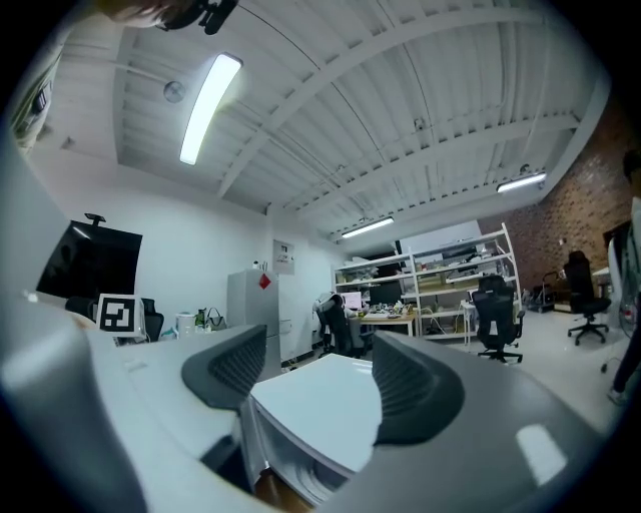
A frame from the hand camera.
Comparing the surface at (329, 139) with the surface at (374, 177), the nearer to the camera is the surface at (329, 139).
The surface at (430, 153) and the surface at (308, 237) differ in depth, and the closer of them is the surface at (430, 153).
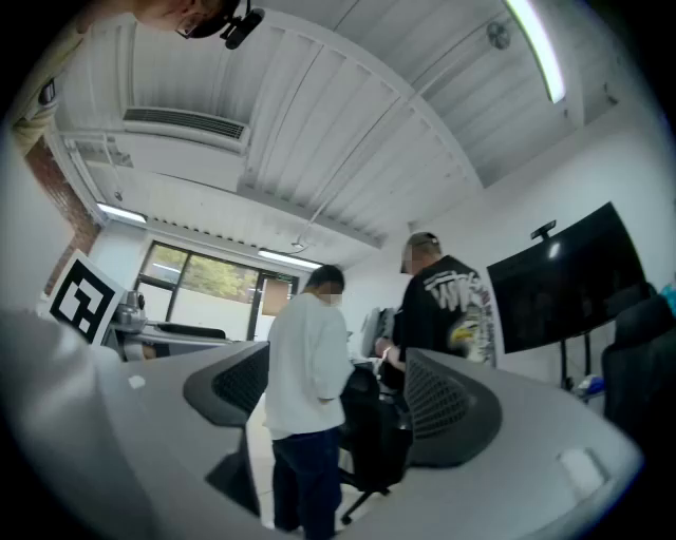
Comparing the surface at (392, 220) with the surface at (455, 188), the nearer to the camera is the surface at (455, 188).
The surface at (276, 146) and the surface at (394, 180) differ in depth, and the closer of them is the surface at (276, 146).
